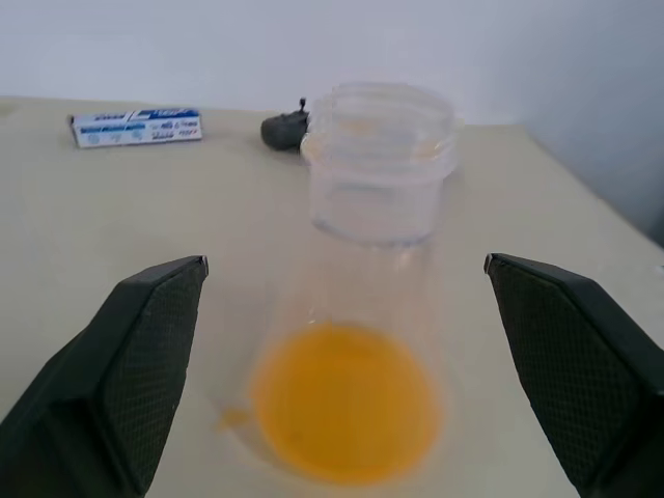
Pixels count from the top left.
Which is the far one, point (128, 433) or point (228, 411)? Point (228, 411), I'd say.
